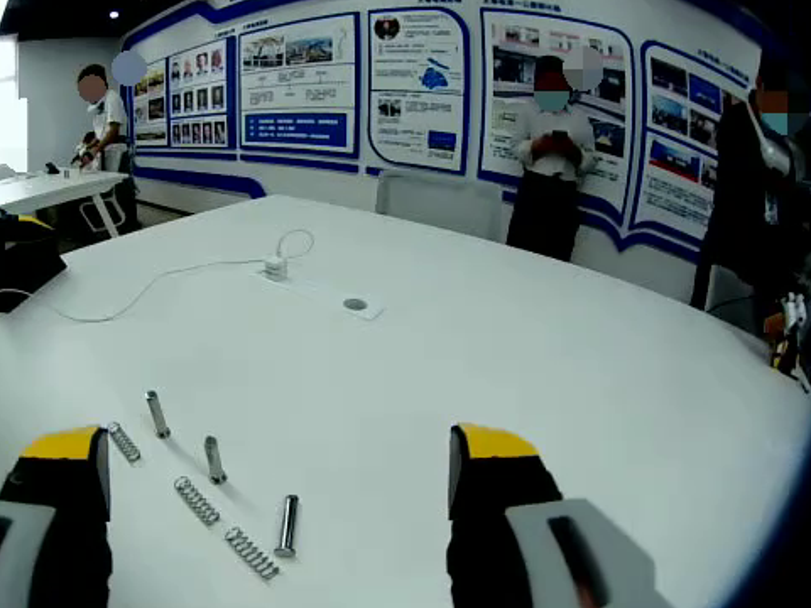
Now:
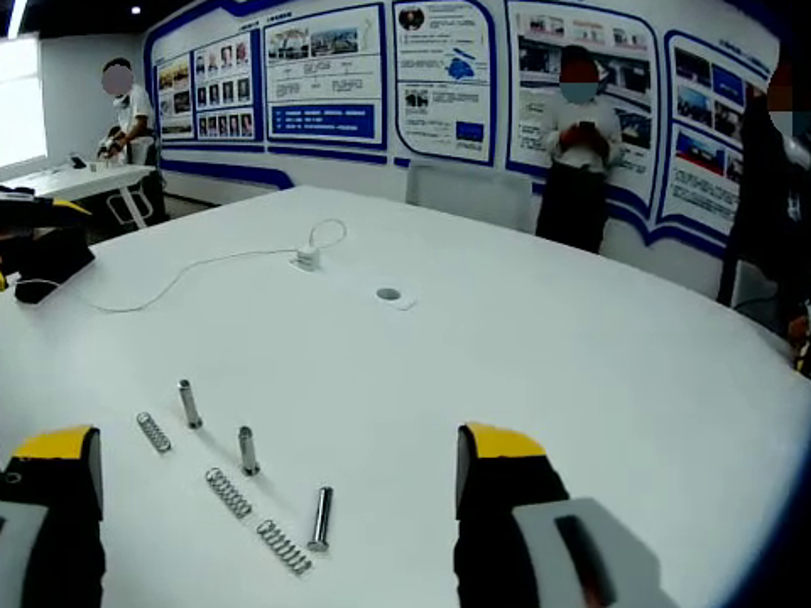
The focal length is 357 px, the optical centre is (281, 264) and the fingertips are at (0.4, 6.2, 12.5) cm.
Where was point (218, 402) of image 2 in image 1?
[186, 412]
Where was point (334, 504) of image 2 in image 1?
[300, 512]
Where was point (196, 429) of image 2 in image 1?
[165, 439]
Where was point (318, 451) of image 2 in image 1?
[284, 460]
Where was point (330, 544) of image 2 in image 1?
[297, 551]
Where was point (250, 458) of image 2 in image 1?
[217, 467]
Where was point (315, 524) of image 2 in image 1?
[281, 531]
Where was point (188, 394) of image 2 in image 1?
[155, 404]
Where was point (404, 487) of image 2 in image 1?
[371, 495]
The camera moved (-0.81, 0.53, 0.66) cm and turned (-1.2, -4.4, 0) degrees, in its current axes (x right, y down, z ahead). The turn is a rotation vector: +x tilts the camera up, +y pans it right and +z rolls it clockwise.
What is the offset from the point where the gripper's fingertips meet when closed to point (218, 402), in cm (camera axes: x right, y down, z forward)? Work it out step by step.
Same point in image 1: (186, 412)
Lens distortion: small
Without the rotation = (186, 412) rotated by (1.2, 4.4, 0) degrees = (215, 401)
Shift in x = 215 - 218 = -3 px, too small to triangulate
Depth ≈ 36.7 cm
Right of the camera ≈ -6.9 cm
Down from the camera ≈ 15.2 cm
From the fingertips = (right, down, depth) - fingertips = (-6.9, 15.2, 36.7) - (0.4, 6.2, 12.5) = (-7.3, 9.0, 24.2) cm
Between the fingers? no
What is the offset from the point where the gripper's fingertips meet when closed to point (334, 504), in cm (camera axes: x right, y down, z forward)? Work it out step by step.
Same point in image 1: (300, 512)
Lens distortion: too large to triangulate
Depth ≈ 24.7 cm
Right of the camera ≈ 4.4 cm
Down from the camera ≈ 20.1 cm
From the fingertips = (right, down, depth) - fingertips = (4.4, 20.1, 24.7) - (0.4, 6.2, 12.5) = (4.0, 13.9, 12.2) cm
Between the fingers? no
